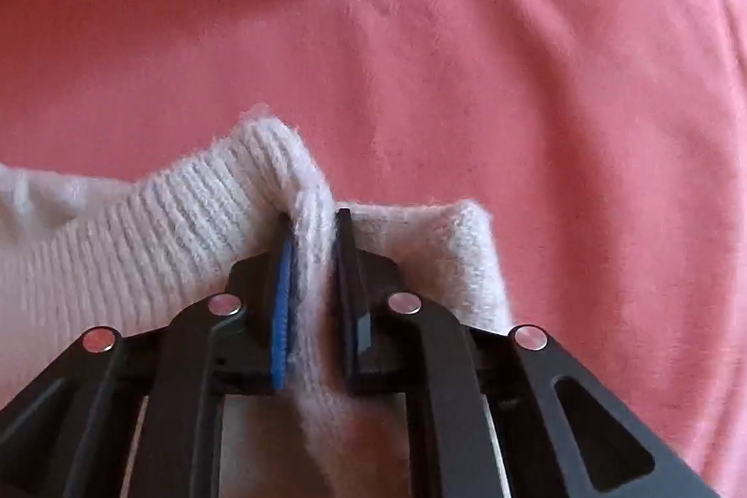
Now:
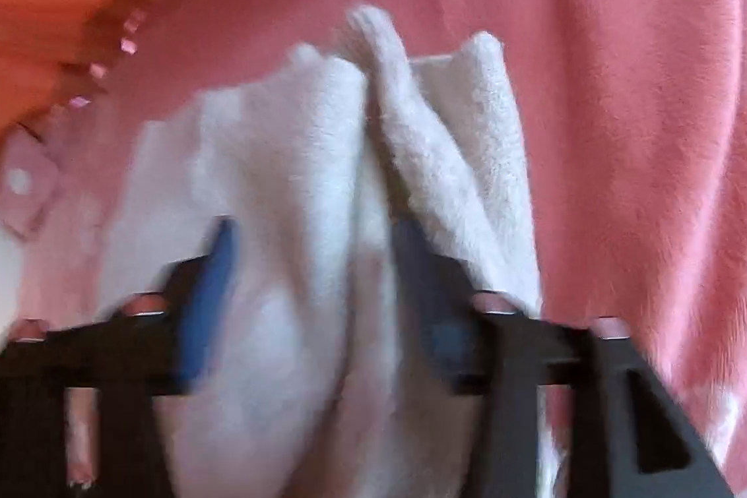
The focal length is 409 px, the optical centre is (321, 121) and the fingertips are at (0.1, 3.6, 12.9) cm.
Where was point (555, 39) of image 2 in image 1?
[554, 196]
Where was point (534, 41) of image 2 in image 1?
[522, 191]
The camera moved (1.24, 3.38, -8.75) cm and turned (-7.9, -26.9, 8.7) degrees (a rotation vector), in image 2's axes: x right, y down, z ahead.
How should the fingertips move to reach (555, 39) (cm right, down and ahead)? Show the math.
Same point in image 1: (554, 196)
Lens distortion: large, but it mostly cancels out here
With the camera's turn undone = (554, 196) rotated by (7.9, 26.9, -8.7) degrees = (944, 88)
Disparity in x = 944 - 555 = 389 px
Pixels from centre = 944 - 321 = 623 px
Depth = (focal length × move right - pixels from centre × move ahead) / disparity = (409 × 1.24 - 623 × (-8.75)) / 389 = (507.16 - (-5451.25)) / 389 = 5958.41 / 389 = 15.3 cm
Right of the camera ≈ 10.2 cm
Down from the camera ≈ -3.5 cm
Offset = (right, down, depth) - fingertips = (10.2, -3.5, 15.3) - (0.1, 3.6, 12.9) = (10.1, -7.1, 2.4) cm
Is that point where the fingertips would close? no
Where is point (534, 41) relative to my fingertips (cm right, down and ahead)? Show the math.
Same point in image 1: (522, 191)
Lens distortion: large, but it mostly cancels out here
With the camera's turn undone = (522, 191) rotated by (7.9, 26.9, -8.7) degrees = (869, 88)
Disparity in x = 869 - 534 = 335 px
Pixels from centre = 869 - 321 = 548 px
Depth = (focal length × move right - pixels from centre × move ahead) / disparity = (409 × 1.24 - 548 × (-8.75)) / 335 = (507.16 - (-4795)) / 335 = 5302.16 / 335 = 15.8 cm
Right of the camera ≈ 9.2 cm
Down from the camera ≈ -3.5 cm
Offset = (right, down, depth) - fingertips = (9.2, -3.5, 15.8) - (0.1, 3.6, 12.9) = (9.1, -7.1, 2.9) cm
Is that point where the fingertips would close? no
